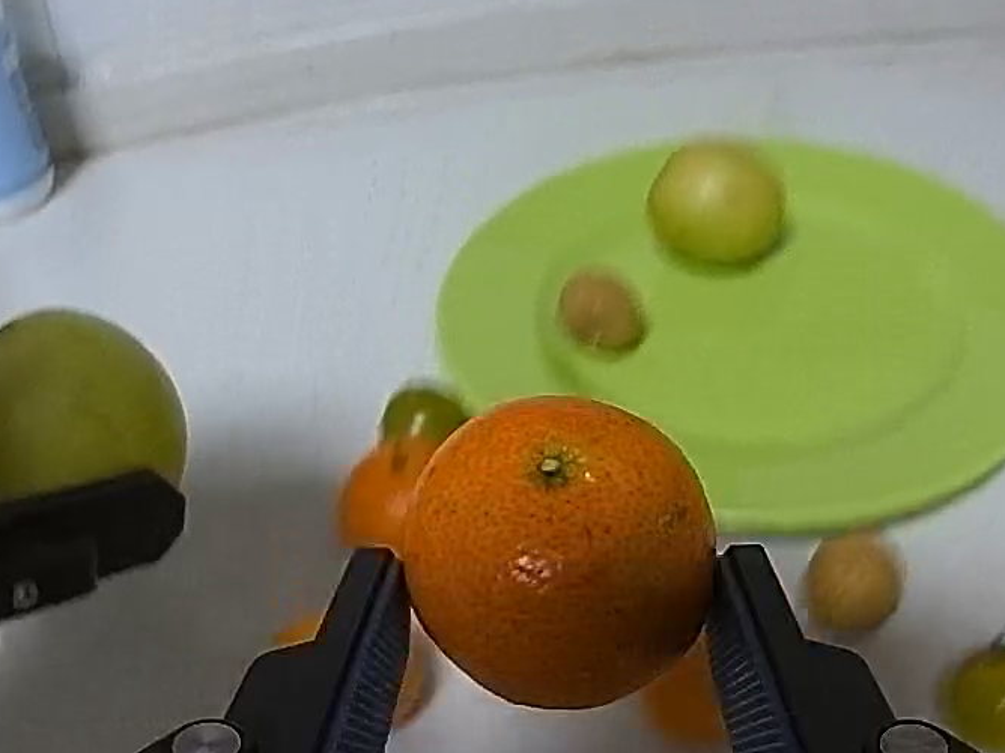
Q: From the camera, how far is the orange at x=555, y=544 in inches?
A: 4.1 inches
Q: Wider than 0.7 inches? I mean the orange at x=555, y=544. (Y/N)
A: Y
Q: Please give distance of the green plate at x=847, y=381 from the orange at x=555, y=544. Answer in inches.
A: 8.4 inches
